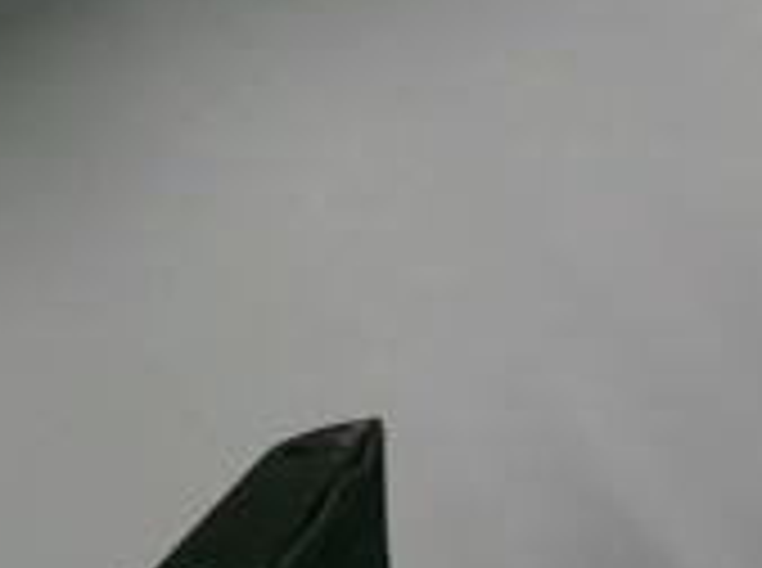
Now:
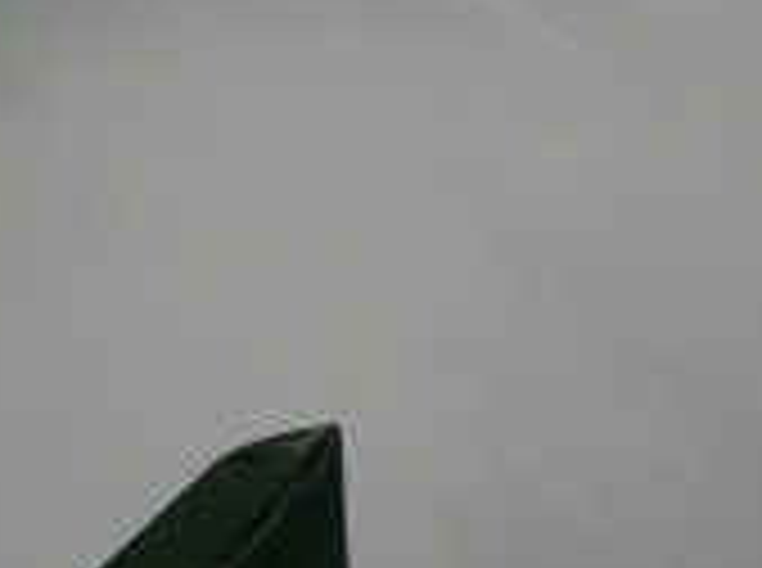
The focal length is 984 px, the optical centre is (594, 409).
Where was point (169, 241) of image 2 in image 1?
[384, 188]
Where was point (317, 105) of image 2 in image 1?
[534, 60]
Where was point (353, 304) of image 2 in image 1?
[563, 262]
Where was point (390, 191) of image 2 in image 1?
[603, 150]
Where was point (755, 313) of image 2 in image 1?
out of view
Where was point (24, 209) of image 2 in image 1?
[251, 149]
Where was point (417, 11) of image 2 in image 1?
out of view
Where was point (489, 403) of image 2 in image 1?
[697, 373]
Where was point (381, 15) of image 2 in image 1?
out of view
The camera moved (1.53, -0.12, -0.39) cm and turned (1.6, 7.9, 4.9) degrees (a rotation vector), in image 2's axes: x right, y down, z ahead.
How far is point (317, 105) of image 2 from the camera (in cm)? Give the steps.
In image 1: (534, 60)
Lens distortion: small
Corrected for the turn = (534, 60) rotated by (-1.6, -7.9, -4.9) degrees = (368, 96)
Parallax in x = 368 − 317 = 51 px
Pixels from centre = 368 − 594 = -226 px
Depth = (focal length × move right − pixels from centre × move ahead) ÷ parallax = (984 × 1.53 − (-226) × (-0.39)) ÷ 51 = (1505.52 − 88.14) ÷ 51 = 1417.38 ÷ 51 = 27.8 cm
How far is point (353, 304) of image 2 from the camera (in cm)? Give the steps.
In image 1: (563, 262)
Lens distortion: small
Corrected for the turn = (563, 262) rotated by (-1.6, -7.9, -4.9) degrees = (415, 297)
Parallax in x = 415 − 353 = 62 px
Pixels from centre = 415 − 594 = -179 px
Depth = (focal length × move right − pixels from centre × move ahead) ÷ parallax = (984 × 1.53 − (-179) × (-0.39)) ÷ 62 = (1505.52 − 69.81) ÷ 62 = 1435.71 ÷ 62 = 23.2 cm
